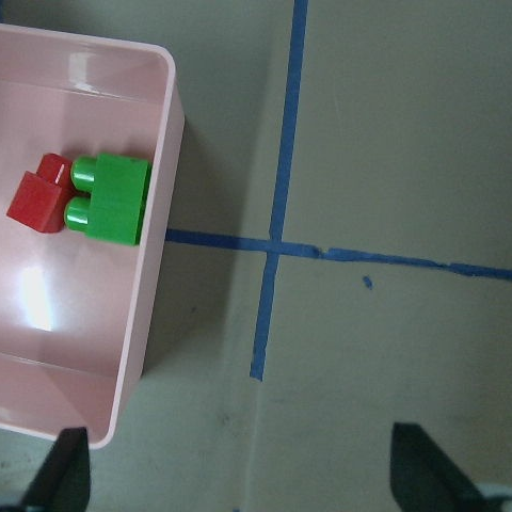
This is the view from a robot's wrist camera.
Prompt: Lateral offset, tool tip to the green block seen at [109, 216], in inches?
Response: 3.1 inches left.

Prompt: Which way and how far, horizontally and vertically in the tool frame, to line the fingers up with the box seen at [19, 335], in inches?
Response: 6.4 inches left, 1.2 inches down.

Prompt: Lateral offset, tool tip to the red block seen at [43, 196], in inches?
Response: 5.2 inches left.

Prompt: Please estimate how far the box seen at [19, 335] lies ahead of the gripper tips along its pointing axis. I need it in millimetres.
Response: Around 242 millimetres.

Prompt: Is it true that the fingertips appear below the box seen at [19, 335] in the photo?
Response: Yes.

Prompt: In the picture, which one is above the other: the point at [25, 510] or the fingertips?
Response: The fingertips.

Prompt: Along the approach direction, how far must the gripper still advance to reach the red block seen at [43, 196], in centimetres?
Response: Around 21.6 centimetres.

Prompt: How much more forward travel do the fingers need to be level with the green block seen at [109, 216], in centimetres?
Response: Around 20.5 centimetres.

